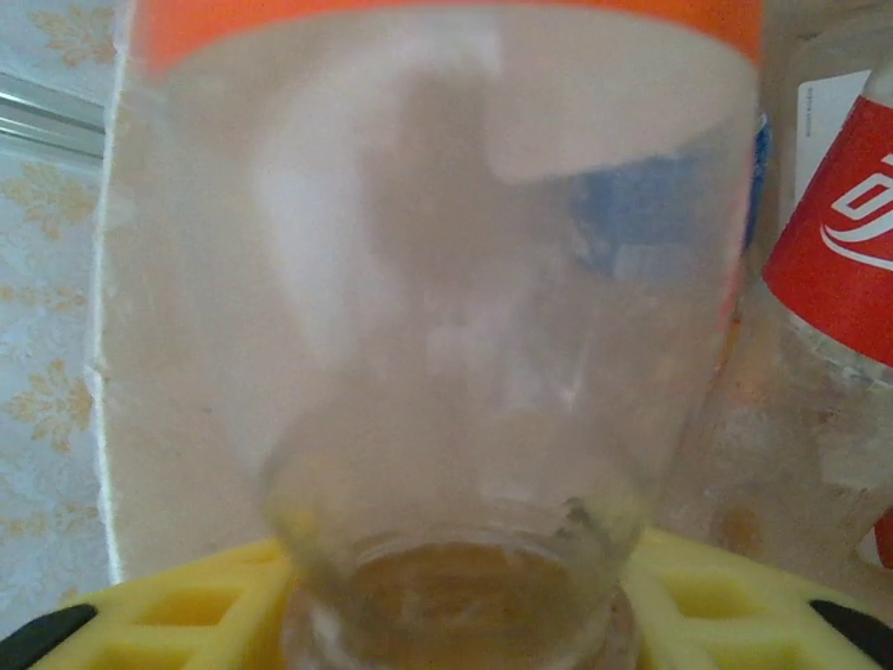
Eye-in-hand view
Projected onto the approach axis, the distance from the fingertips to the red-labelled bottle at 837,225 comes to 0.05 m.
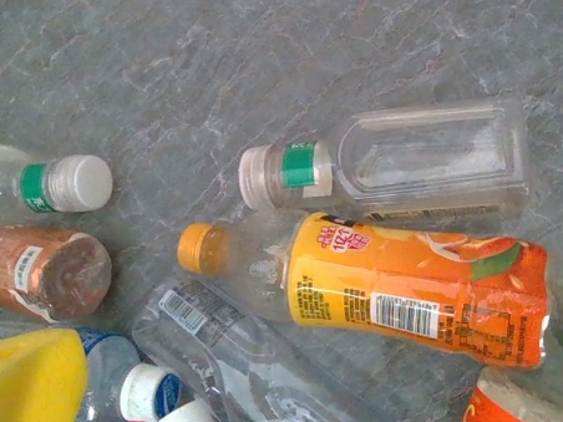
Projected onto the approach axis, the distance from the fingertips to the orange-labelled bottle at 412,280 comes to 0.12 m.
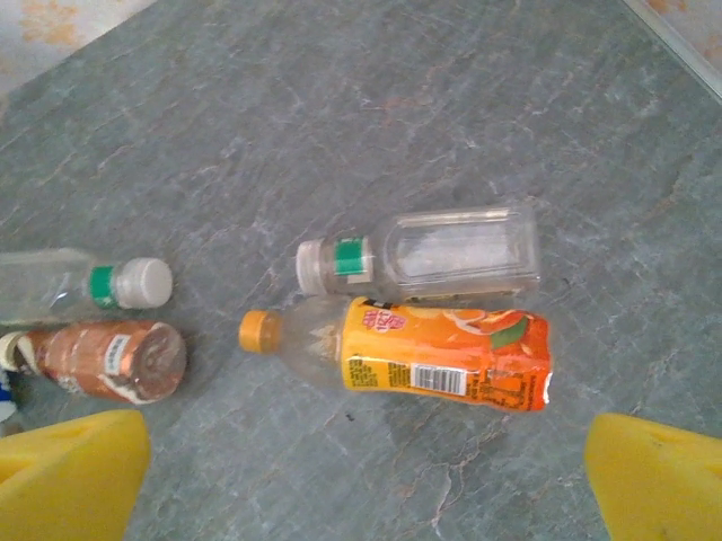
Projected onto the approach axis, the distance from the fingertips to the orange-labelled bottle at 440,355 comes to 0.14 m.
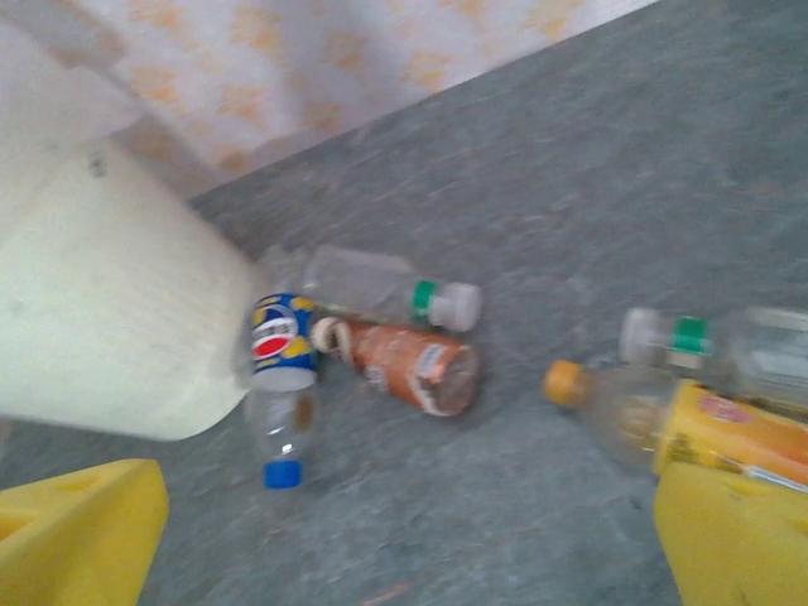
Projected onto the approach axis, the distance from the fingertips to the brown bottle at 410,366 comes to 0.24 m.
